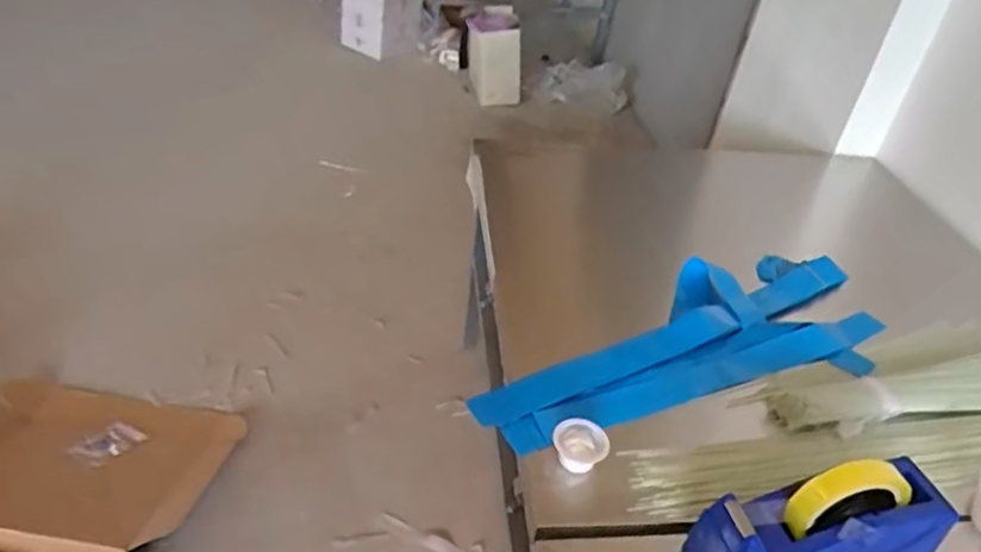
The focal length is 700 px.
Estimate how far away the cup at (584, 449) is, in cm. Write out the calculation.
Opposite edges: (552, 444), (610, 444)
Actual size ≈ 5.8 cm
Size in the image = 610 − 552 = 58 px
Depth = focal length × actual size / size in the image = 700 × 5.8 / 58 = 70.0 cm
